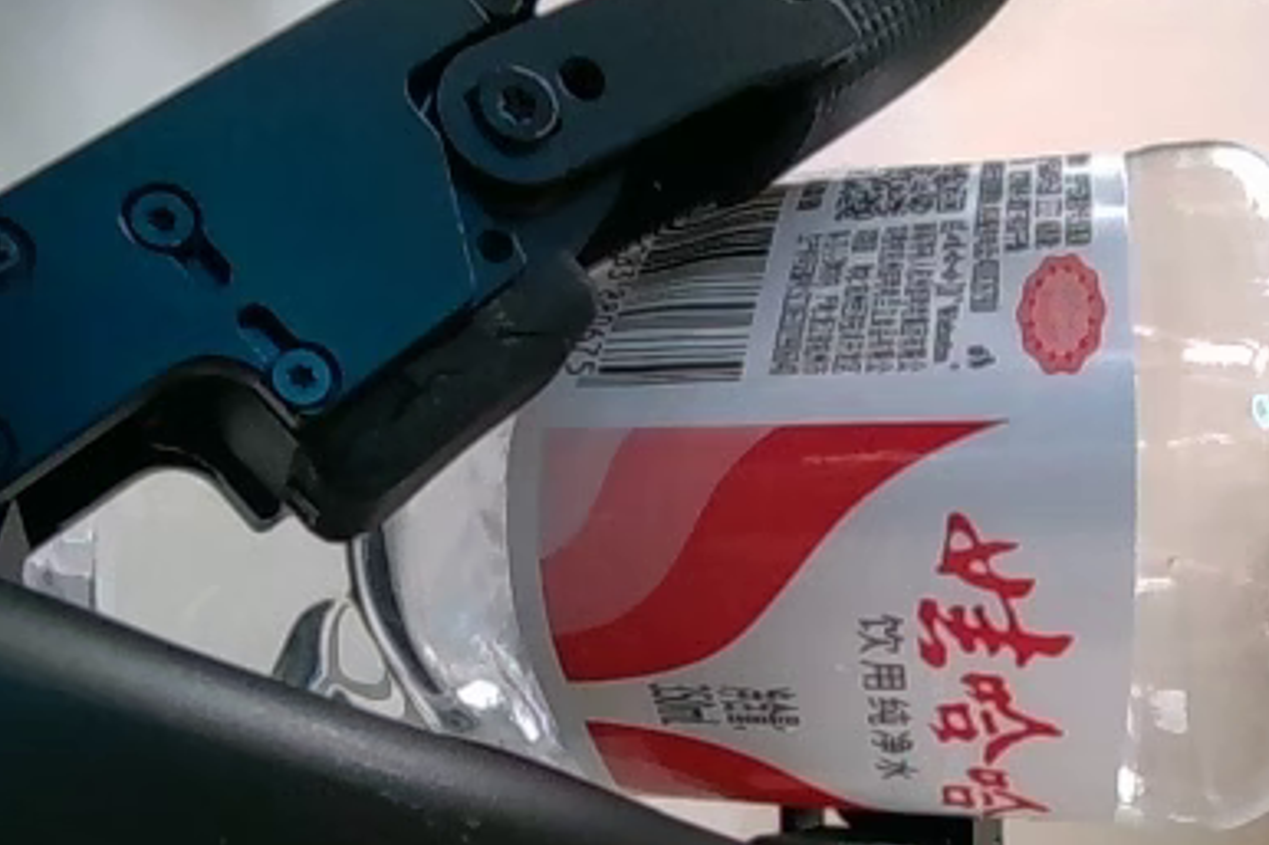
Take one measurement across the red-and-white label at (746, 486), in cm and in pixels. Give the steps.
Real span ≈ 4.8 cm
Opposite edges: (514, 486), (1132, 486)
Apparent span = 1132 - 514 = 618 px
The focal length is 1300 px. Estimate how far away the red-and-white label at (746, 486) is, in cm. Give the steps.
Depth = focal length * real span / apparent span = 1300 * 4.8 / 618 = 10.1 cm
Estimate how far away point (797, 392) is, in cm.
9.8
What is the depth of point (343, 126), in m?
0.081
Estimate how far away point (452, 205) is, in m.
0.082
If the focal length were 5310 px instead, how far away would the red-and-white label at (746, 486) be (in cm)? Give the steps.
Depth = focal length * real span / apparent span = 5310 * 4.8 / 618 = 41.2 cm
